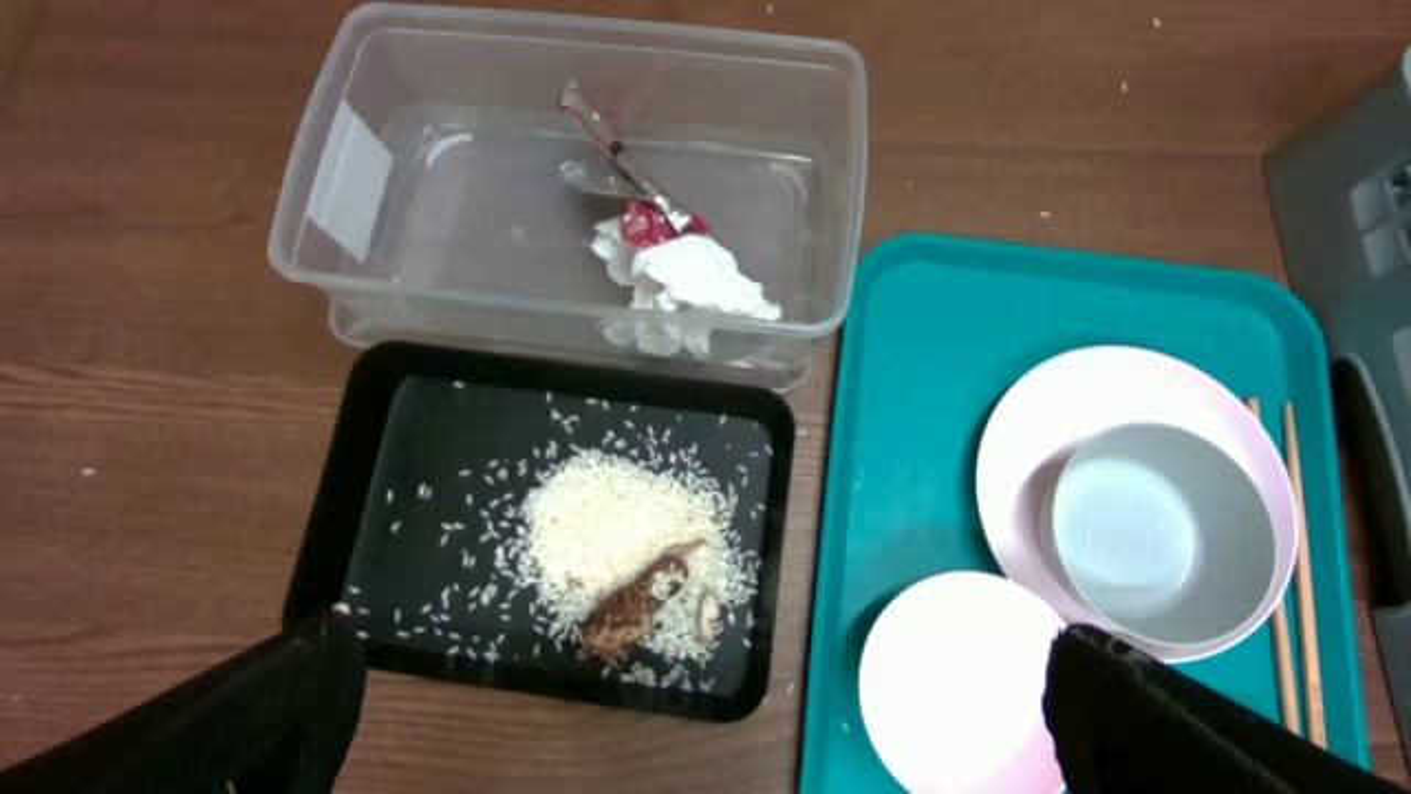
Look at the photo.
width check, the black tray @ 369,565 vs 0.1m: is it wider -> Yes
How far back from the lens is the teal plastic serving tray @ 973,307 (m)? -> 0.474m
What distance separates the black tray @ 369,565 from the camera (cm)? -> 43.2cm
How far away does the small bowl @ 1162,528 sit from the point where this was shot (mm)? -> 424mm
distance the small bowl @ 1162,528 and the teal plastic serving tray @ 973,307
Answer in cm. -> 17.5cm
